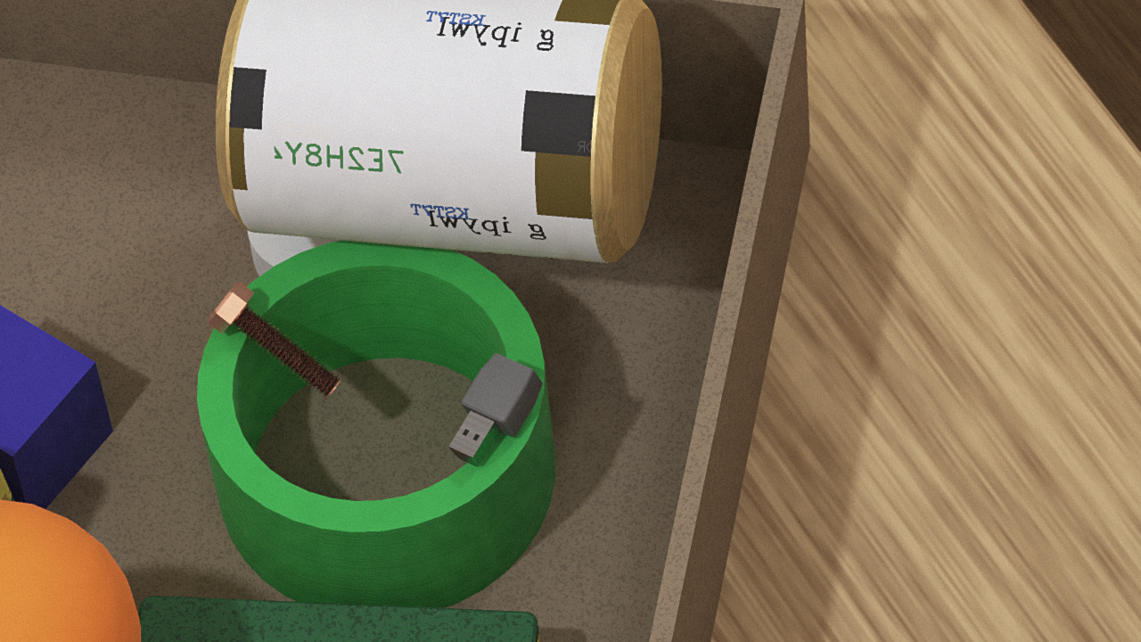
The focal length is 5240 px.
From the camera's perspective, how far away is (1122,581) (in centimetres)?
144.1

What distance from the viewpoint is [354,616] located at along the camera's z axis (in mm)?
1412

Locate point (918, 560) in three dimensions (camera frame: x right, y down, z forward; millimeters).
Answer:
(96, 66, 1448)

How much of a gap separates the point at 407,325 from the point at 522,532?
0.237ft

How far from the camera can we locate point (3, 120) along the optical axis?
1544 millimetres

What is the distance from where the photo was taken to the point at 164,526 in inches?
57.68

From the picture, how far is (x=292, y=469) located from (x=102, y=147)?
0.127 m

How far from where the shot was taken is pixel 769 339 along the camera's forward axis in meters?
1.486

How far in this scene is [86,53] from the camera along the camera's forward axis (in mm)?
1545

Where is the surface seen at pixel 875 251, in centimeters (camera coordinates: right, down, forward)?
(8.8, -2.0, 150.4)

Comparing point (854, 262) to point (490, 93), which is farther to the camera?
point (854, 262)

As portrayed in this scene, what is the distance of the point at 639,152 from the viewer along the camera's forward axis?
143.5 centimetres

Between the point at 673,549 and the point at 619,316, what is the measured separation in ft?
0.461

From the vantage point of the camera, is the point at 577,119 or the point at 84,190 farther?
the point at 84,190

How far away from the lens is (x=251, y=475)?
141.6cm

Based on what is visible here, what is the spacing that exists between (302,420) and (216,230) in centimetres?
7.1

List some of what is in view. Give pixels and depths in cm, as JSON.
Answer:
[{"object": "plug", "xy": [495, 407], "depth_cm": 140.9}]

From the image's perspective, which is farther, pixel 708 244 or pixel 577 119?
pixel 708 244
